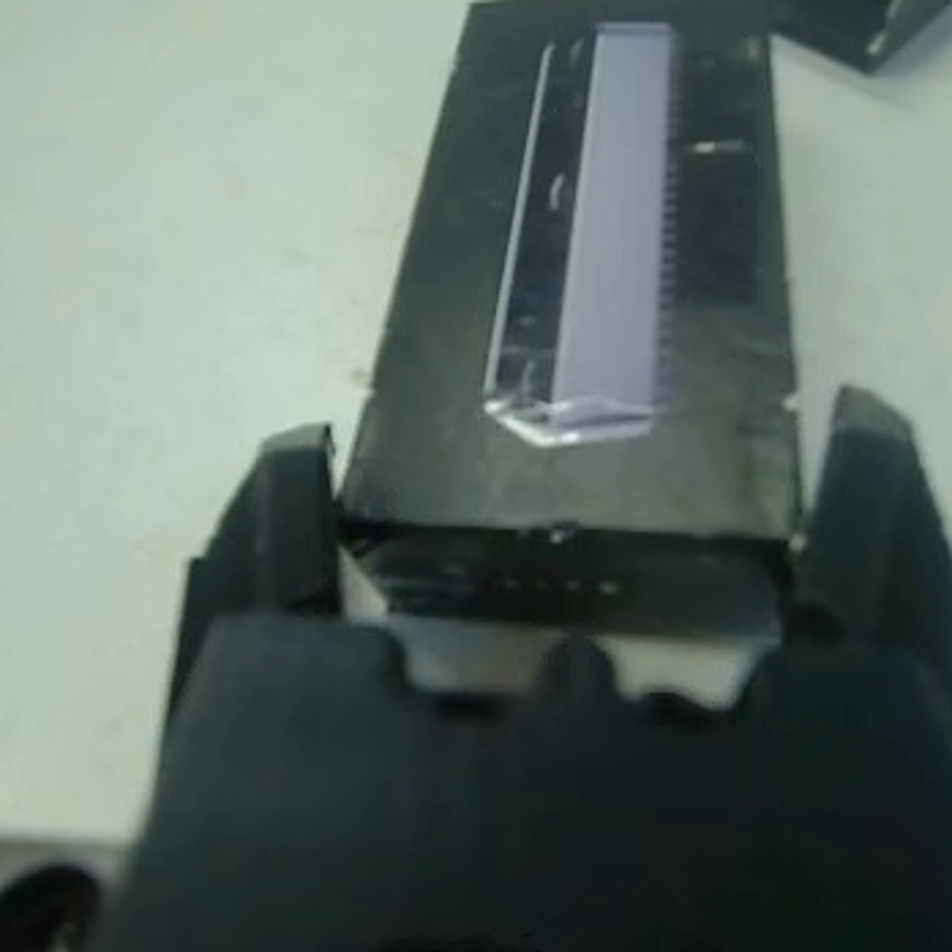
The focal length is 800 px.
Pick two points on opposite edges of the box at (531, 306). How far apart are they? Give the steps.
Actual size ~ 5.1 cm
Edges: (391, 306), (786, 306)
Apparent size = 786 - 391 = 395 px
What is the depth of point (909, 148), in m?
0.166
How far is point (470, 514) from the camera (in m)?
0.090
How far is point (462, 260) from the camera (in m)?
0.111
